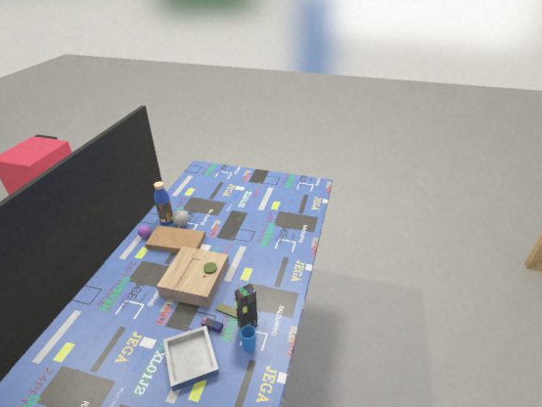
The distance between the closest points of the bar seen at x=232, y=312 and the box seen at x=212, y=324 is 36mm.
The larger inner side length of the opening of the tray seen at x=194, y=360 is 106mm.
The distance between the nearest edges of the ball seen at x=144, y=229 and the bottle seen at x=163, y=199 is 50mm.
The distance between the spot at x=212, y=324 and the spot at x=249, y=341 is 126mm.
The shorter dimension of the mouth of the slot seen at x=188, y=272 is 27mm.
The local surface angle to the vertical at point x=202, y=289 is 90 degrees.
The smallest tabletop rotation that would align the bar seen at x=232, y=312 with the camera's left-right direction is 25 degrees.
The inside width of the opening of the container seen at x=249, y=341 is 34mm.
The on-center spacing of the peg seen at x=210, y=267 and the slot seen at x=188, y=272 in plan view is 61mm.
